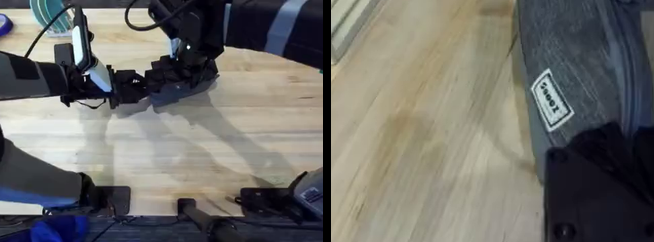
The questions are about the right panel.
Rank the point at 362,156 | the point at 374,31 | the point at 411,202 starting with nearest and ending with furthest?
the point at 411,202 < the point at 362,156 < the point at 374,31

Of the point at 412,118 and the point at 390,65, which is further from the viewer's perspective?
the point at 390,65

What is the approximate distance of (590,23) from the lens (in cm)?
20.6

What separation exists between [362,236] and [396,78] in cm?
13.0

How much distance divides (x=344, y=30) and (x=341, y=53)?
0.072 ft

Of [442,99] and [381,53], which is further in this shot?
[381,53]

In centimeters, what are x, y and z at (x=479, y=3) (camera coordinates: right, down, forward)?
(-1.3, -11.5, 36.4)

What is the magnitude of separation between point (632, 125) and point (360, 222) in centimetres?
18.3

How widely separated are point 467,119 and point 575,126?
9.9cm

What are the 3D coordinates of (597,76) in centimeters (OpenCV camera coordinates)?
(5.8, -2.4, 19.8)

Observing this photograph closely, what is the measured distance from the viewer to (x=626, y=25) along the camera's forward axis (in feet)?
0.65

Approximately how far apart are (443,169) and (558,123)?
0.09 m

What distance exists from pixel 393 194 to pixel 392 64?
0.395 ft

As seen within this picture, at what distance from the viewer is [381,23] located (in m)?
0.36

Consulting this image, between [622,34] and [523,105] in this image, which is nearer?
[622,34]

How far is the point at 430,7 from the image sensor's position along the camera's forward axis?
1.210 feet

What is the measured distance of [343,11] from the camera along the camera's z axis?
357 millimetres

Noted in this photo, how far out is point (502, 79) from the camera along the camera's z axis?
0.31m

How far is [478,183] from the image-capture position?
0.26m

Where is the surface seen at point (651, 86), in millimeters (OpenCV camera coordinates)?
(91, -20, 204)

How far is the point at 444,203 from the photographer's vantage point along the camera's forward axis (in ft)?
0.83

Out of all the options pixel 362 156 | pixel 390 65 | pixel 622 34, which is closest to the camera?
pixel 622 34

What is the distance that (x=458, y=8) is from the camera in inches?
14.28
